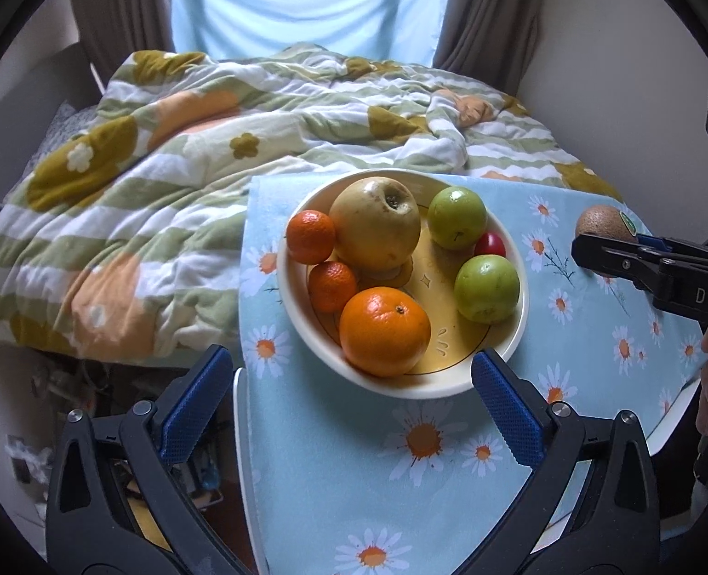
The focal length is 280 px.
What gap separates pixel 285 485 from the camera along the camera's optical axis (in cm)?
15.3

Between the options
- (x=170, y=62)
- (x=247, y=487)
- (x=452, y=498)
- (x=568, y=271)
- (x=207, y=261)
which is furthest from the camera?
(x=170, y=62)

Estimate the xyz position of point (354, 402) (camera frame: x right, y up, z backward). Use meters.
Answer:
(0.000, -0.081, -0.187)

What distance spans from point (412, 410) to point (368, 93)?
0.91 metres

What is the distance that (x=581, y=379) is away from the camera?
205 millimetres

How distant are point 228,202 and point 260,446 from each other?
0.46 meters

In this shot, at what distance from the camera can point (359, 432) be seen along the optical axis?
17.8cm

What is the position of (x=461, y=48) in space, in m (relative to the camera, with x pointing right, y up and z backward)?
(0.518, 1.123, -0.914)

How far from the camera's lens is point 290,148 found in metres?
0.56

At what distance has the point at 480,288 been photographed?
0.612 ft

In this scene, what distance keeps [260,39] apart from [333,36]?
1.149ft

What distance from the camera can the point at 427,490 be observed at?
0.16 metres

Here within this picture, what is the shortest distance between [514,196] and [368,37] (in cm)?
128.3

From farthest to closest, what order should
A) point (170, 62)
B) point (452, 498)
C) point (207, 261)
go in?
1. point (170, 62)
2. point (207, 261)
3. point (452, 498)

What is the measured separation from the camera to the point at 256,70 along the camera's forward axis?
1.875 feet

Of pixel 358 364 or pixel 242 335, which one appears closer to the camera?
pixel 358 364

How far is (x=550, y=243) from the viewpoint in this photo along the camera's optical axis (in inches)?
11.08

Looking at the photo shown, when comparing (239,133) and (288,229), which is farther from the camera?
(239,133)

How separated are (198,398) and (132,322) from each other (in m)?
0.44

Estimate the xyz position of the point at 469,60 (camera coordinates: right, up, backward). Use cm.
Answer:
(57.5, 110.0, -97.0)

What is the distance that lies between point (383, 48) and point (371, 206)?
4.689ft

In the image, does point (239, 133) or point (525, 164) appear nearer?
point (239, 133)

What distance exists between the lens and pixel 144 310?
0.38 meters
